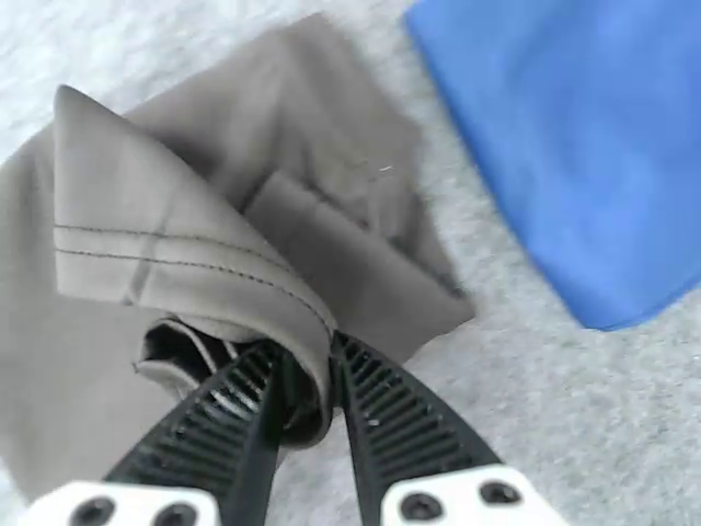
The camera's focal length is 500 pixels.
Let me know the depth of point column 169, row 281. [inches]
5.6 in.
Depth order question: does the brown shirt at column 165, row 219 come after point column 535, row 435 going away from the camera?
No.
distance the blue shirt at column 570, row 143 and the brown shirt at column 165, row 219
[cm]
14.0 cm.
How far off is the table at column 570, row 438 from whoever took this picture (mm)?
207 mm.
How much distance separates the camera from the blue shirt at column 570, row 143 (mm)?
179 mm.
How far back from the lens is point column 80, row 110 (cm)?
14.7 cm.
